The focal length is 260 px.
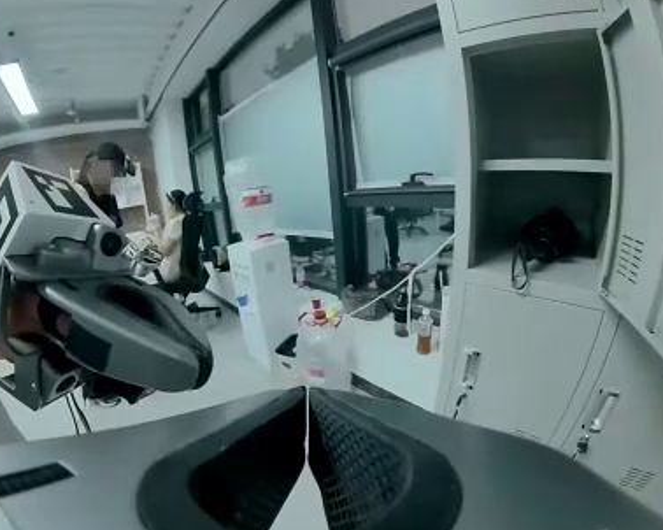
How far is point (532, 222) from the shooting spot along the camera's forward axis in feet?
1.771

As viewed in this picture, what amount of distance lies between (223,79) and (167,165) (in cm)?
155.6

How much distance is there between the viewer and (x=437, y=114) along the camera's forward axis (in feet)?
3.696

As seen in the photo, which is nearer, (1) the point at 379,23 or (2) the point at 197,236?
(1) the point at 379,23

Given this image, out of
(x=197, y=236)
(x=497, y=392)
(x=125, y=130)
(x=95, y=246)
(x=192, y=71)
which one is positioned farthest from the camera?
(x=125, y=130)

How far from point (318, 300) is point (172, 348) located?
1627 millimetres

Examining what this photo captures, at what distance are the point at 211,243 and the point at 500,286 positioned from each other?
10.907ft

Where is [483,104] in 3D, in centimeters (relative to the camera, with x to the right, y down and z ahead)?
(32.3, -33.5, 47.0)

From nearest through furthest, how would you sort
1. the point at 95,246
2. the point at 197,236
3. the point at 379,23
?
the point at 95,246
the point at 379,23
the point at 197,236

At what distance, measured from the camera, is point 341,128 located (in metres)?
1.474

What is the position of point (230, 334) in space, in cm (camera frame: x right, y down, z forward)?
(-87.1, 60.7, 215.9)

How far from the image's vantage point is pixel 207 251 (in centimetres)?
303.3

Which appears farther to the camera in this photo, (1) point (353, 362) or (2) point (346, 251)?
(2) point (346, 251)

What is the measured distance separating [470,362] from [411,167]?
41.55 inches

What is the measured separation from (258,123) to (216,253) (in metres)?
1.522

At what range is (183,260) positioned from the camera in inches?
78.85

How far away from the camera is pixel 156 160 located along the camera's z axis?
3.479m

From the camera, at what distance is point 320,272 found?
79.79 inches

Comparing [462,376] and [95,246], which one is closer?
[95,246]

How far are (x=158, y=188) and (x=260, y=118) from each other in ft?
8.817

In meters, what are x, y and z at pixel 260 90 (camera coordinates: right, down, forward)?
(-0.590, -1.500, 1.971)

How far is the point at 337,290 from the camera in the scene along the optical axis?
1.798 meters

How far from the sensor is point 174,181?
3207 millimetres
